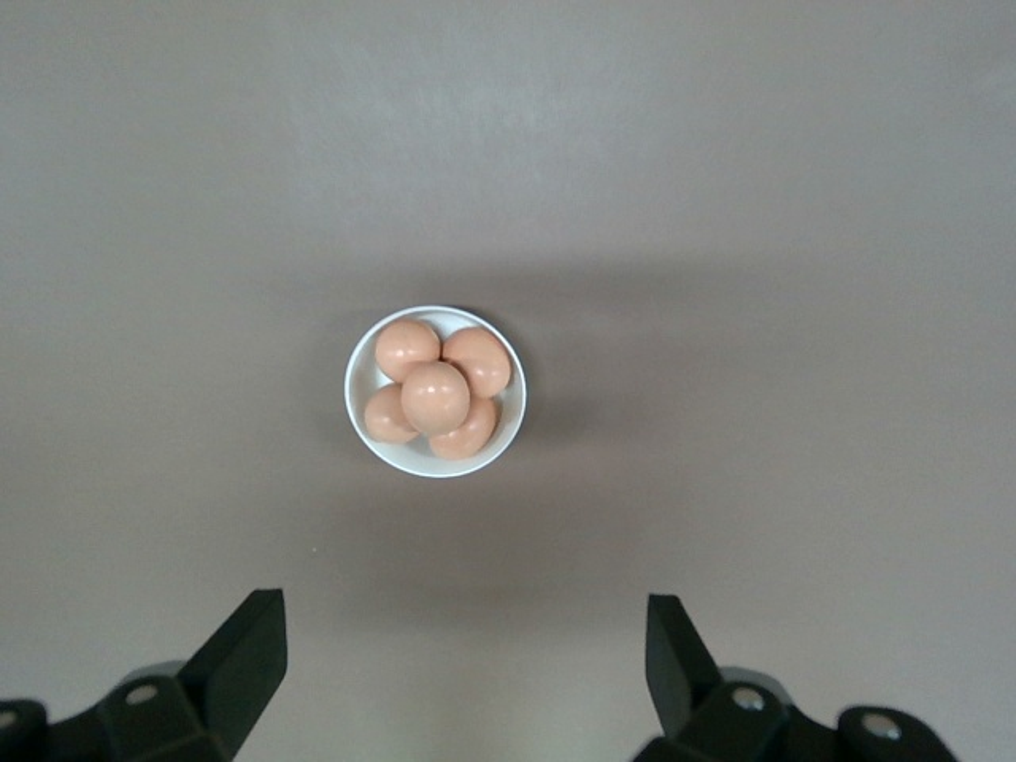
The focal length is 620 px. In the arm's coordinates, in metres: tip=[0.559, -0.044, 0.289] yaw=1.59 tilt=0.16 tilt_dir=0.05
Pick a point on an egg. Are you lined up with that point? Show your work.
Egg: at (473, 350)
Going straight down, the gripper lands at: (488, 372)
Offset right in the picture: about -0.010 m
Offset up in the picture: about 0.013 m
Picture right, in the arm's axes = (cos(yaw), sin(yaw)) = (cos(1.59), sin(1.59)) = (-0.019, 1.000)
Picture up, in the arm's axes = (-sin(yaw), cos(yaw)) = (-1.000, -0.019)
Move = offset right * picture right + offset up * picture up = -0.010 * (-0.019, 1.000) + 0.013 * (-1.000, -0.019) = (-0.013, -0.010) m
Target = tip + move = (0.559, -0.044) + (-0.013, -0.010) = (0.546, -0.054) m
Distance to move = sqrt((-0.013)^2 + (-0.010)^2) = 0.016 m
Lined up (within 0.02 m)? 0.016 < 0.02, so yes
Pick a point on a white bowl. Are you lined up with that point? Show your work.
White bowl: at (415, 459)
Going straight down, the gripper lands at: (488, 372)
Offset right in the picture: about -0.052 m
Offset up in the picture: about -0.066 m
Picture right, in the arm's axes = (cos(yaw), sin(yaw)) = (cos(1.59), sin(1.59)) = (-0.019, 1.000)
Picture up, in the arm's axes = (-sin(yaw), cos(yaw)) = (-1.000, -0.019)
Move = offset right * picture right + offset up * picture up = -0.052 * (-0.019, 1.000) + (-0.066) * (-1.000, -0.019) = (0.067, -0.051) m
Target = tip + move = (0.559, -0.044) + (0.067, -0.051) = (0.626, -0.095) m
Distance to move = sqrt(0.067^2 + (-0.051)^2) = 0.084 m
Lined up (within 0.02 m)? 0.084 >= 0.02, so no
